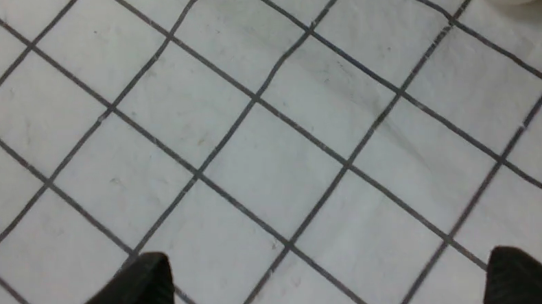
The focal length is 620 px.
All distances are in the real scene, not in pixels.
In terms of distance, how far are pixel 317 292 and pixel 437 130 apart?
8.2cm

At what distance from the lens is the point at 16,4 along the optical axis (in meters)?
0.29

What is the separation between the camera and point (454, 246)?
239 millimetres

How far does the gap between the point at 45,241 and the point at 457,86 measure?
0.596 feet

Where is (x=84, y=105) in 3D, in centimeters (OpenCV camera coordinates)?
(-8.1, -2.1, 27.6)

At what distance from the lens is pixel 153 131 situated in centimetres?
26.9

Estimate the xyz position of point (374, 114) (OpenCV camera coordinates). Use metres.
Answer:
(0.043, -0.016, 0.259)

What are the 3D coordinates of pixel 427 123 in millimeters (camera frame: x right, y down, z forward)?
(65, -12, 255)

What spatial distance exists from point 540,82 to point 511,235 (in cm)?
6.7

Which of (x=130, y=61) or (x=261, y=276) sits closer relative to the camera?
(x=261, y=276)

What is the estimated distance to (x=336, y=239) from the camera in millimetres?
246

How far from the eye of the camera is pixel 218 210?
25.5 cm

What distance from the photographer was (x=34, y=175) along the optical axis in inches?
10.59

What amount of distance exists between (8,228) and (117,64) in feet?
0.27

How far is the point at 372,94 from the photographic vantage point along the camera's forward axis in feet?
0.86

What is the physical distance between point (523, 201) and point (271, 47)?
0.404 ft

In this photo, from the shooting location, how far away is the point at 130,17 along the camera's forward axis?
0.29m

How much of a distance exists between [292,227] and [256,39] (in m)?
0.09

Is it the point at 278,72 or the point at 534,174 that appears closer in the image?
the point at 534,174

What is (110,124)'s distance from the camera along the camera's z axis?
0.892ft

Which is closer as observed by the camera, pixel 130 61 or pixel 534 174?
pixel 534 174
